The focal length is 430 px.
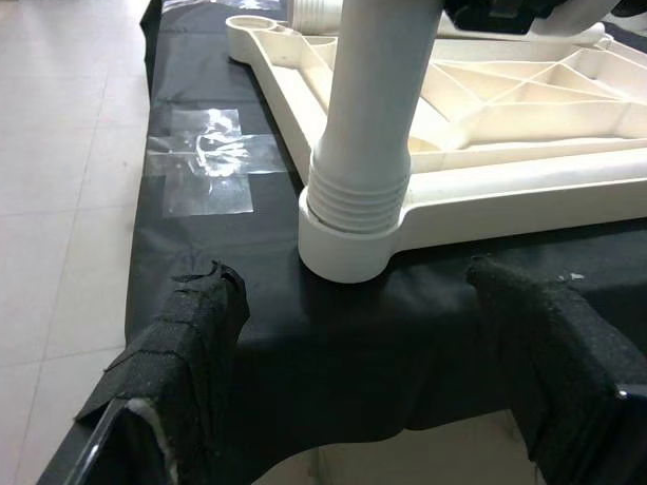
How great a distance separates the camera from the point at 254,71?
421 millimetres

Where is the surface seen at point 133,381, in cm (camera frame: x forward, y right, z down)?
(6.3, -2.8, 2.0)

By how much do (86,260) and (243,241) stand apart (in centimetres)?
99.7

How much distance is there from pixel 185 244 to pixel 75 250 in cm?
102.1

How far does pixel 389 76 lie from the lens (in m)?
0.152

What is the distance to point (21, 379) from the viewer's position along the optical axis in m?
0.863

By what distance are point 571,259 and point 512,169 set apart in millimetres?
61

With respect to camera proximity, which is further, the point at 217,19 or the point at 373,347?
the point at 217,19

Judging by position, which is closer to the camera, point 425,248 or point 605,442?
point 605,442

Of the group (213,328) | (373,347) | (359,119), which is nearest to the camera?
(213,328)

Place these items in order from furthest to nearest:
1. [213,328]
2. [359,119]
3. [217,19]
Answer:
[217,19], [359,119], [213,328]

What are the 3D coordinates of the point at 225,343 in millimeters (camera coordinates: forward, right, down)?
(89, -20, 21)

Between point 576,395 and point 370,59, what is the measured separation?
123 millimetres

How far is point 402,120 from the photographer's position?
0.168 meters

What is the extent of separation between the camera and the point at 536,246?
244 millimetres

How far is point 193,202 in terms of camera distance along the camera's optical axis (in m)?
0.264

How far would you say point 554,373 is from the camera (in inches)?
2.76

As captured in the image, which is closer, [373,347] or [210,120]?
[373,347]

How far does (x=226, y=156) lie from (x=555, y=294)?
0.268 meters

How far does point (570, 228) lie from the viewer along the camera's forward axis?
260 mm

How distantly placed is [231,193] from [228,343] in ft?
0.641

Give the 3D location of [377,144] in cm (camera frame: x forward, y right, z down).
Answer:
(17.3, 2.2, -3.9)

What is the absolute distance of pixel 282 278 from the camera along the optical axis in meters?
0.219
